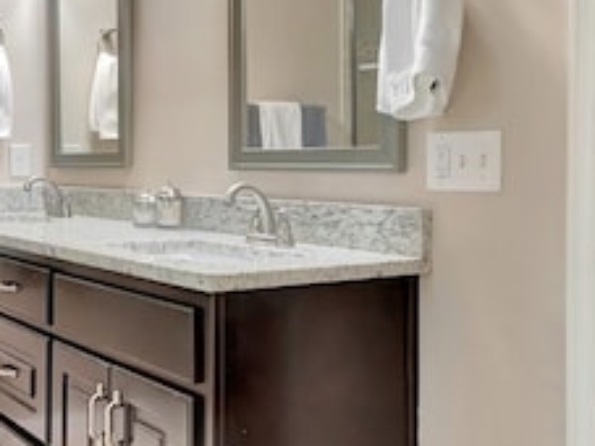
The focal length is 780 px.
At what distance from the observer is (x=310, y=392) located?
61.5 inches

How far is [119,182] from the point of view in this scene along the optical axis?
261cm

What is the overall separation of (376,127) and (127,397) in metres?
0.80

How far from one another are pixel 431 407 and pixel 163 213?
94cm

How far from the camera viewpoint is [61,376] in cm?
179

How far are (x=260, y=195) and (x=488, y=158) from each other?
569 millimetres

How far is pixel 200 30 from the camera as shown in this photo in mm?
2269

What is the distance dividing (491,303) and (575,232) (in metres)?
0.22

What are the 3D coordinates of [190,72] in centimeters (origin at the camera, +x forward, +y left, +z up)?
(231, 33, 46)

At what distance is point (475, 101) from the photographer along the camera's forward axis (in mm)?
1628

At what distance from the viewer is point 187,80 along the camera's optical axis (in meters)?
2.32

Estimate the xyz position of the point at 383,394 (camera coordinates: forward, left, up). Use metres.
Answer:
(1.70, -0.16, -0.35)

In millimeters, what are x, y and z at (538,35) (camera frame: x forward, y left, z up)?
(1531, -419, 346)

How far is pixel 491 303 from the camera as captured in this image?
1.63 metres

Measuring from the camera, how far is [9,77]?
8.96 feet

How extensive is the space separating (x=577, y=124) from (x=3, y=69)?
78.3 inches

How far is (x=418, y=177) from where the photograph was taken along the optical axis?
5.70ft

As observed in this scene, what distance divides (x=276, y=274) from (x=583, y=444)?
1.91 feet
